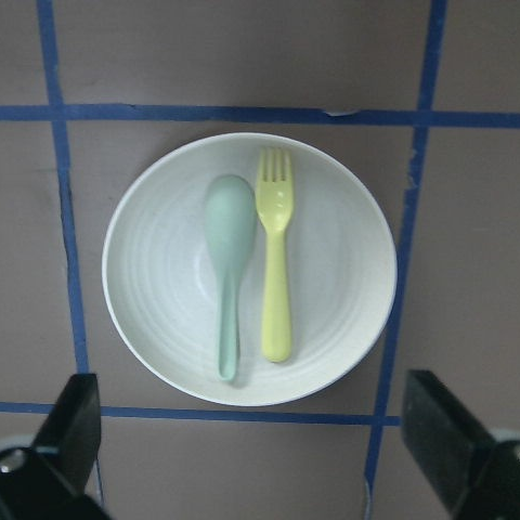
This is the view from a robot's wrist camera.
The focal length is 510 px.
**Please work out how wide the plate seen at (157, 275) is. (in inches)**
Somewhere near 7.7 in.

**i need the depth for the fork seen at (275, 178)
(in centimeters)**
It's 33.0 cm away.

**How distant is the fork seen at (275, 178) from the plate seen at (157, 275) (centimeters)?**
Somewhere around 10.8 cm.

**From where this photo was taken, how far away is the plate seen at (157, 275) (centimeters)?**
About 36.1 cm.

